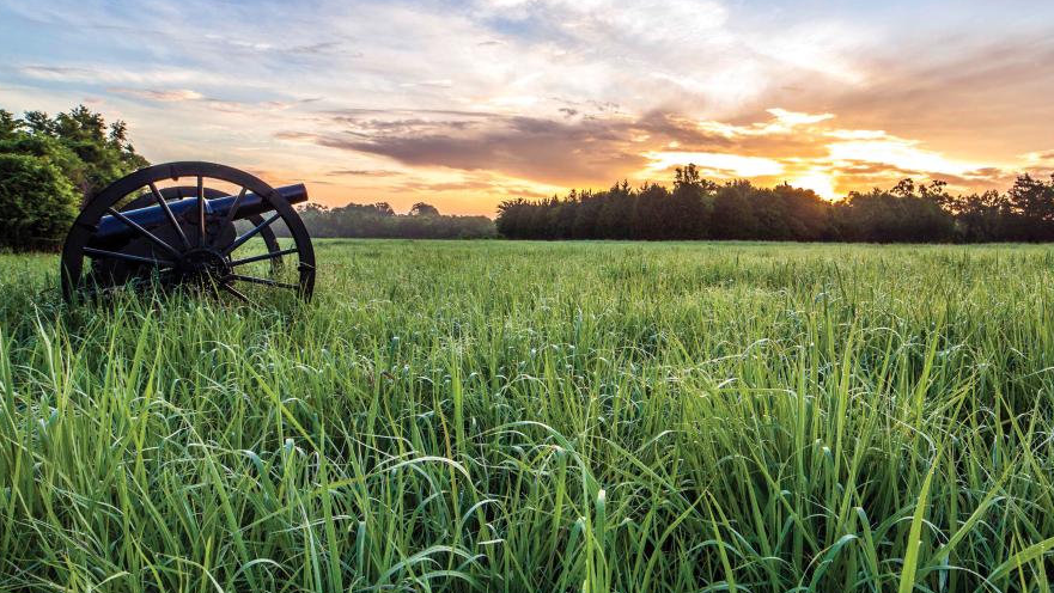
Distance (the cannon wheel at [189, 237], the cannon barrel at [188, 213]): 0.15 m.
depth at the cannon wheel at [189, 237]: 3.96 m.
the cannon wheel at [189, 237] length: 1.42 m.
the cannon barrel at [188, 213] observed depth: 3.98 m.
